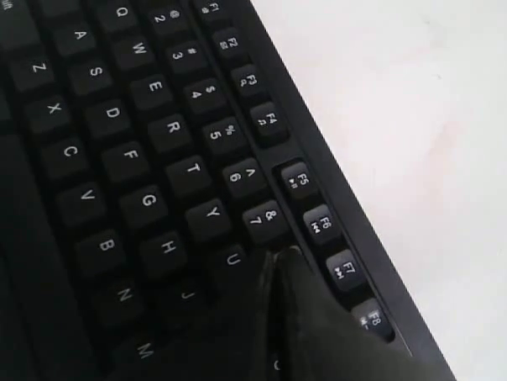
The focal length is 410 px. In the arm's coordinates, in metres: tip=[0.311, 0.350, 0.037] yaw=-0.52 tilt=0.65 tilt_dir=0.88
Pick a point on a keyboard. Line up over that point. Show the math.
Keyboard: at (178, 156)
Going straight down, the gripper lands at: (260, 302)
Offset right in the image ≈ -0.032 m
Offset up in the image ≈ 0.053 m
Image right, in the arm's axes = (cos(yaw), sin(yaw)) = (cos(-0.52), sin(-0.52)) = (0.868, -0.497)
Image up, in the arm's axes = (-sin(yaw), cos(yaw)) = (0.497, 0.868)
Move = offset right * image right + offset up * image up = -0.032 * (0.868, -0.497) + 0.053 * (0.497, 0.868) = (-0.001, 0.062) m
Goal = tip + move = (0.311, 0.350) + (-0.001, 0.062) = (0.310, 0.412) m
Distance to move = sqrt((-0.001)^2 + 0.062^2) = 0.062 m
Lined up already (within 0.02 m)? 0.062 >= 0.02, so no
